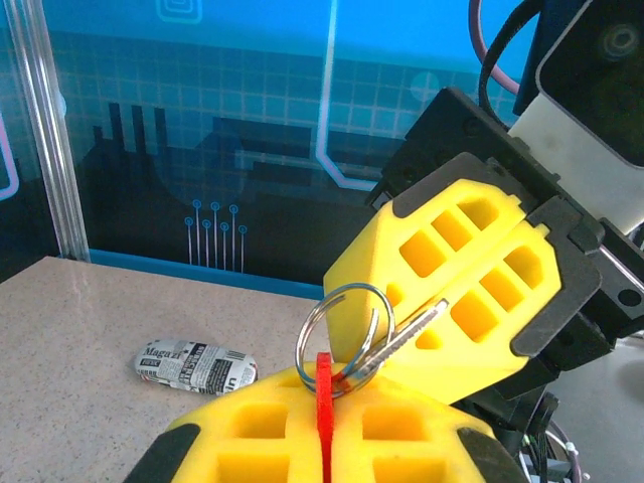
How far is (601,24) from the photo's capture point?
93mm

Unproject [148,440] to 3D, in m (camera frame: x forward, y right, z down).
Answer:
(0.438, -0.196, 0.225)

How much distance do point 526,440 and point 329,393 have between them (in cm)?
45.8

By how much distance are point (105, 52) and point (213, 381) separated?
1.865ft

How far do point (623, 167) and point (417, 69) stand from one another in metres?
0.536

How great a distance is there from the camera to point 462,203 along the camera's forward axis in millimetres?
106

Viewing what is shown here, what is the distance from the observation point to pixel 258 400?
0.235 ft

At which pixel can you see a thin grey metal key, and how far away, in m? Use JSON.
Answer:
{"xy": [408, 337], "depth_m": 0.082}

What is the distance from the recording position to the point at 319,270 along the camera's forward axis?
76.9 centimetres

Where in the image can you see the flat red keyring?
(324, 408)

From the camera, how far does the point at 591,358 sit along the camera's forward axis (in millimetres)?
130

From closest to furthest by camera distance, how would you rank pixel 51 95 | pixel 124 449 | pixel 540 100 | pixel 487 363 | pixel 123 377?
pixel 487 363, pixel 540 100, pixel 124 449, pixel 123 377, pixel 51 95

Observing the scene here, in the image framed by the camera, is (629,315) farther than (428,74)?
No

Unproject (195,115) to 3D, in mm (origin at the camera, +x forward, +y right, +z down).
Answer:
(676, -219, -218)

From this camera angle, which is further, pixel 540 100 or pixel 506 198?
pixel 540 100

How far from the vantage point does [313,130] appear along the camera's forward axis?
656 mm

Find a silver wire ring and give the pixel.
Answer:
(344, 288)

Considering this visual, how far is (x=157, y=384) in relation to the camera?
51.0 cm

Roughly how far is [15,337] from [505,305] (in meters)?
0.685

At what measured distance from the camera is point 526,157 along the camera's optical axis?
0.123 meters
